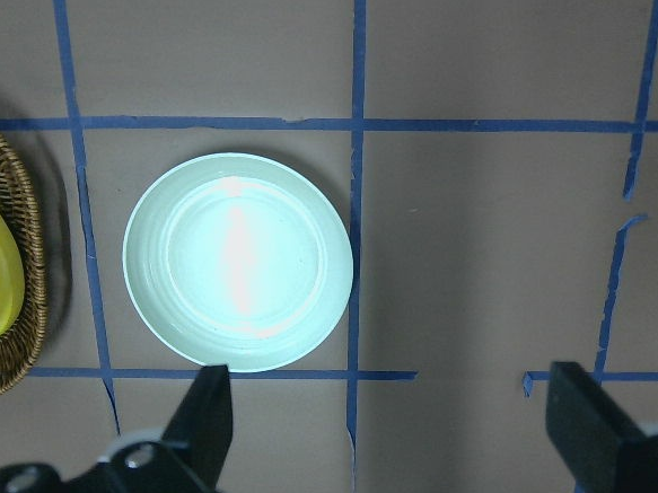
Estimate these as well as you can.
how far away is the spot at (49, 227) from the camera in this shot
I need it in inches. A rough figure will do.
19 inches.
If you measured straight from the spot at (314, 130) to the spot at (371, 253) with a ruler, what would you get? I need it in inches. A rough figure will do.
5 inches.
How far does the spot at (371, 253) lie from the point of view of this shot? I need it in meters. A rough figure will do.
0.47 meters.
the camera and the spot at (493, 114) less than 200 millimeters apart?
No.
